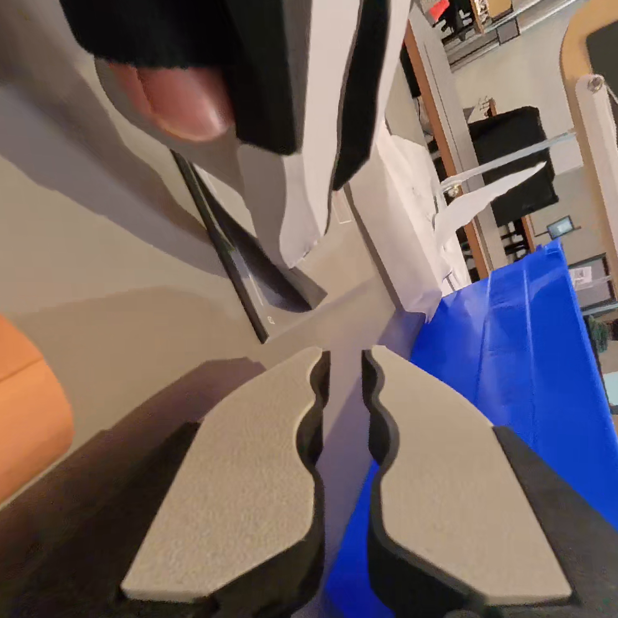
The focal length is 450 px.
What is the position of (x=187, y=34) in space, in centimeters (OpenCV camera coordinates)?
(-2.1, -4.7, 9.2)

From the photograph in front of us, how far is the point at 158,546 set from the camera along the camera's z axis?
6.6 centimetres

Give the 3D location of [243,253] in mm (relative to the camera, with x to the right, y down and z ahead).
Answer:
(-22, -17, 170)

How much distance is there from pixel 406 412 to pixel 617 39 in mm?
478

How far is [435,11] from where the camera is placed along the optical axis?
3.049 metres

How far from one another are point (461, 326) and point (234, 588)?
25.2cm

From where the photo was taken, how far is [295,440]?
8.8 cm

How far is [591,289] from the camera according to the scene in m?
2.039

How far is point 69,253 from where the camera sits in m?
0.117

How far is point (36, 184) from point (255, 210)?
5.0cm

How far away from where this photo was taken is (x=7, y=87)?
12.1 centimetres

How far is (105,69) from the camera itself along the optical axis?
0.122 meters

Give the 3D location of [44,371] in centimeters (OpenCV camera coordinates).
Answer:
(-3.9, 1.0, 7.0)

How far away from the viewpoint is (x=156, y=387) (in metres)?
0.122

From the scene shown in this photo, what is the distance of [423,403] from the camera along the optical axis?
0.097m
